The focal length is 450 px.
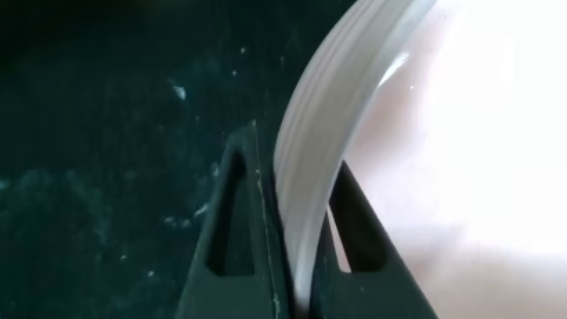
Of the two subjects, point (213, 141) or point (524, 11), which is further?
point (213, 141)

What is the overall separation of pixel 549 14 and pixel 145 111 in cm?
13.7

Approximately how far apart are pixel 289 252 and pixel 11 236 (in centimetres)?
14.0

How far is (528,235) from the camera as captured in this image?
0.148 metres

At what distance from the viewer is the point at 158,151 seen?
0.178 m

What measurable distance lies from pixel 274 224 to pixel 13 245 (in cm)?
13.5

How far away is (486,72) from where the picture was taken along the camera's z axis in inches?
5.22

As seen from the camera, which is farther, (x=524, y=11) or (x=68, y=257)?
(x=68, y=257)

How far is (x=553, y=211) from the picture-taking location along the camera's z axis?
0.147 meters

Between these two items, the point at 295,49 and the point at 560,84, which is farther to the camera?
the point at 295,49

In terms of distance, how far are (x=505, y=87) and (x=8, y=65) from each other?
0.170m

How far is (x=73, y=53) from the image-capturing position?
16.4cm

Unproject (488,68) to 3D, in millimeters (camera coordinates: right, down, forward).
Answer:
(58, -26, 132)

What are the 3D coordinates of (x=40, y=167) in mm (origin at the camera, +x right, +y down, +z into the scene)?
(-95, 3, 167)

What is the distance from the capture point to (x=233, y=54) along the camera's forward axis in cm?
18.0

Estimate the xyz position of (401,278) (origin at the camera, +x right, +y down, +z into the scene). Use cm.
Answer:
(2.0, 2.0, 7.8)

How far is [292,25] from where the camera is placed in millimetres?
184

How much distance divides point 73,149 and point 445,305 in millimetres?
143

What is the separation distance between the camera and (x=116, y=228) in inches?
7.00

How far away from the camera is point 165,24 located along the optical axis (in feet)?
0.560

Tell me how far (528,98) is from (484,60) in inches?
0.76
